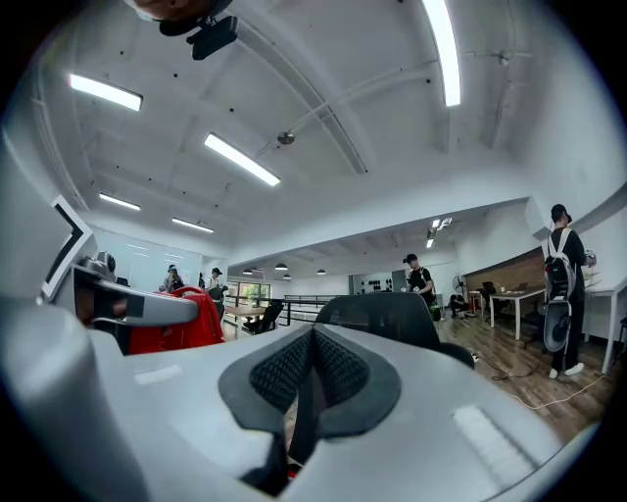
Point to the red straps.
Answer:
[171, 328]

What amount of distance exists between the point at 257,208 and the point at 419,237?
218.60 inches

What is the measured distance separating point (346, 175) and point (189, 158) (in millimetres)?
3407

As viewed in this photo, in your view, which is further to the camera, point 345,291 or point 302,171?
point 345,291

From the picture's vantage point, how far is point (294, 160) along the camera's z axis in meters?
2.647

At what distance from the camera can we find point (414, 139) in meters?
1.930

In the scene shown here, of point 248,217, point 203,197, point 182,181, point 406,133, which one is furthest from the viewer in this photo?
point 248,217

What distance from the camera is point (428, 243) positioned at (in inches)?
177.93

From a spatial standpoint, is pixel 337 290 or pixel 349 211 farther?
pixel 337 290

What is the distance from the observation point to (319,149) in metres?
2.404

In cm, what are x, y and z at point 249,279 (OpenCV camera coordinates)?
(-241.9, 109.2, 524.0)

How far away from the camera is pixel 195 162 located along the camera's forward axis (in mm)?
2392

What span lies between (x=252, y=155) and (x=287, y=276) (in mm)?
4263

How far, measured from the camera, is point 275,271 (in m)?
5.217

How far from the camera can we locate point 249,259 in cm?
443.9

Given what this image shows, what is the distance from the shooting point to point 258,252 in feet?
13.879

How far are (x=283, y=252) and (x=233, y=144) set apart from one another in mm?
2565

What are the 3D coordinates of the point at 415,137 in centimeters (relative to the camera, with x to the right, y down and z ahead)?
(177.1, -196.5, 189.3)
